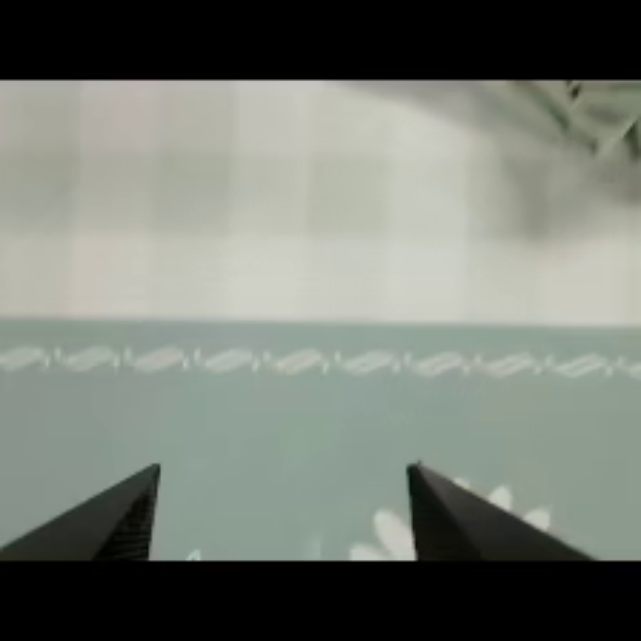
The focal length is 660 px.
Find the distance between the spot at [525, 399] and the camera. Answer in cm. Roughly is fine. About 33 centimetres from the camera.
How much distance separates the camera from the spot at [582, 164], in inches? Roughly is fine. I'd estimate 13 inches.
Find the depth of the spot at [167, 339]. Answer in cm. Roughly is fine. That's 33 centimetres.
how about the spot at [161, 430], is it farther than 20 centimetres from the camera yes
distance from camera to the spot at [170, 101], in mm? About 335 millimetres from the camera.
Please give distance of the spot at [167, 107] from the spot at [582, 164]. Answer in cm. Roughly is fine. roughly 21 centimetres
